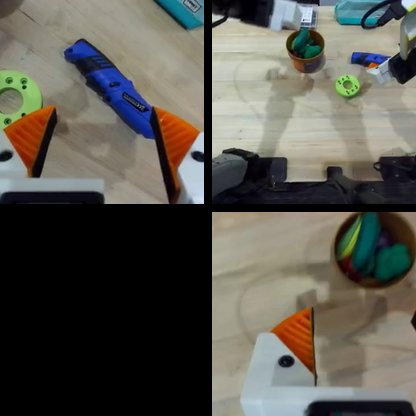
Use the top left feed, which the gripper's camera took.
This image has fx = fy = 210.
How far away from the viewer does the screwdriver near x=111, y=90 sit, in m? It's roughly 0.308 m from the lens.
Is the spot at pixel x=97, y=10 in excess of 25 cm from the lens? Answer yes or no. Yes.
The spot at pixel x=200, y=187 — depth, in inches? Maybe 4.0 in.
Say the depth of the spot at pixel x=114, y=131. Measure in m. Roughly 0.352 m.
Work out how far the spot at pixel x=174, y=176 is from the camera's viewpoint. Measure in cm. 11.3 cm or so.
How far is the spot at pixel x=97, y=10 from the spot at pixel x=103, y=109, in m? Estimated: 0.176 m.
